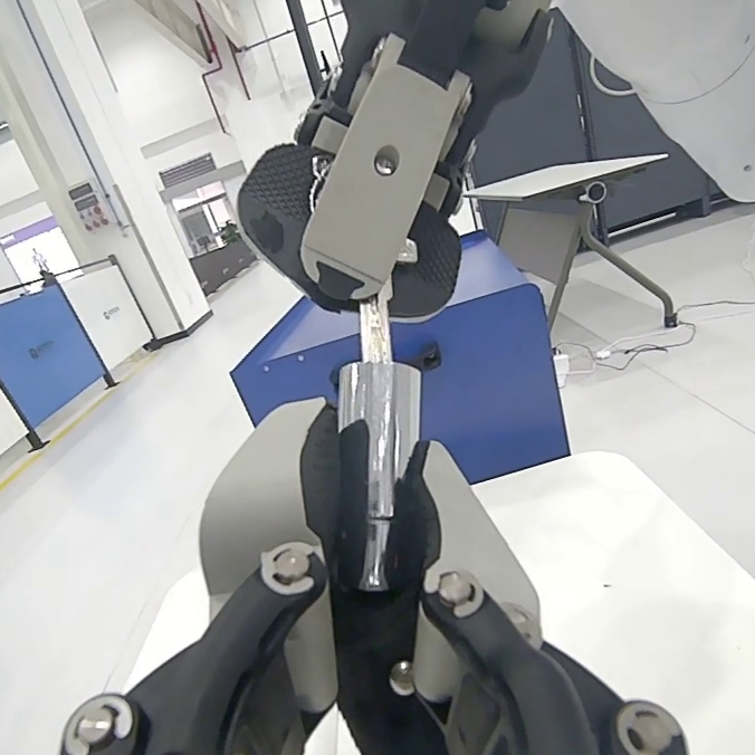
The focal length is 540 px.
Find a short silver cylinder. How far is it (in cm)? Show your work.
Pixel: (379, 397)
Edges: (379, 362), (379, 590)
Span in pixels = 590 - 362 = 228 px
Physical span: about 5.1 cm
Distance = focal length * physical span / span in pixels = 540 * 5.1 / 228 = 12.1 cm
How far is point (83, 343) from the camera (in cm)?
495.5
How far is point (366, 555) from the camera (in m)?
0.113
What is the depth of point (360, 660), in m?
0.110
